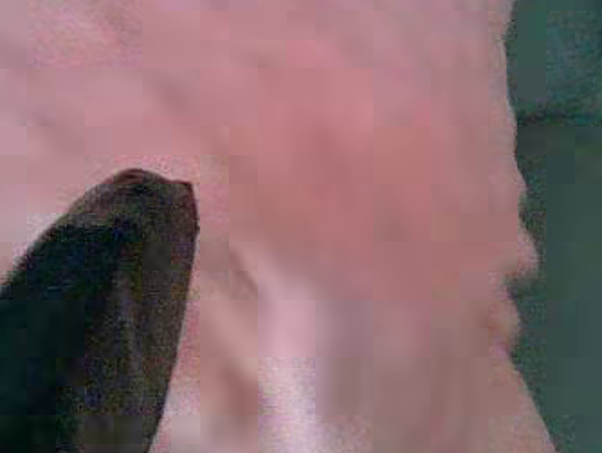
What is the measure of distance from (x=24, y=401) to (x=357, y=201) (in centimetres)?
9.4

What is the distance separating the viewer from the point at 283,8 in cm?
17.1

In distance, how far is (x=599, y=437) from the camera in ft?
0.807

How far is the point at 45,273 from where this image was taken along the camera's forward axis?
72 millimetres

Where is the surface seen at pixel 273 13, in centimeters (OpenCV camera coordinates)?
(-0.7, -5.0, 16.9)

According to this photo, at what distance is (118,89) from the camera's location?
0.470 ft

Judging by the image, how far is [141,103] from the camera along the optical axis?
0.143 m

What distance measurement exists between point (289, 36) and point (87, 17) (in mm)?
44

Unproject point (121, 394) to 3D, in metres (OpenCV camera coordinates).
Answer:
(-0.017, 0.016, 0.076)

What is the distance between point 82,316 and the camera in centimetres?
6.9

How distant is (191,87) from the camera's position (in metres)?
0.149

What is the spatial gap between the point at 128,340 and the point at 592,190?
25.8 centimetres

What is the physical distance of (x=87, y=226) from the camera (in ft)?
0.261

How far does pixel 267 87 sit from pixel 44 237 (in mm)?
85

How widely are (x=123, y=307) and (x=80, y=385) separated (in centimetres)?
1.0

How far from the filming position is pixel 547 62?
325 mm

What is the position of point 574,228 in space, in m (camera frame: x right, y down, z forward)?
(0.109, 0.001, 0.283)

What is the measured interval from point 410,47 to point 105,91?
7.8cm
